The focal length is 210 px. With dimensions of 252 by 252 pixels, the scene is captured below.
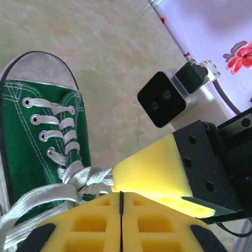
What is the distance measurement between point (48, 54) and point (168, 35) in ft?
1.900

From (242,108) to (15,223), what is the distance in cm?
69.4

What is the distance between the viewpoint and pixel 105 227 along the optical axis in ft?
0.224

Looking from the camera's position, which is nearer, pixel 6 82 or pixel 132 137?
pixel 6 82

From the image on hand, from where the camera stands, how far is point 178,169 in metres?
0.108

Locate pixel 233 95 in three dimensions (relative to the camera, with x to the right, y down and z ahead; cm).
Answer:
(34.2, -9.8, 66.4)

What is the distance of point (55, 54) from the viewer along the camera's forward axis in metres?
0.280

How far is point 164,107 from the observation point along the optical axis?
0.617ft

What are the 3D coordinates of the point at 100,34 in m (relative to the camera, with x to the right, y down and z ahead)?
(-0.049, -0.175, 0.390)

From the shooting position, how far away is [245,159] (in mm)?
133

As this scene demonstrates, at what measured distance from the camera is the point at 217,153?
142 mm

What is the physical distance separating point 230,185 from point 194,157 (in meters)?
0.032

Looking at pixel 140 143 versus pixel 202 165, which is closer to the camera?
pixel 202 165

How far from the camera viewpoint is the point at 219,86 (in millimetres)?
687

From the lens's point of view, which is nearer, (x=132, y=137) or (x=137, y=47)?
(x=132, y=137)

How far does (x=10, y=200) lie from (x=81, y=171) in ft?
0.186

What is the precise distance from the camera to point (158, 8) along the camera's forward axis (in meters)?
0.781
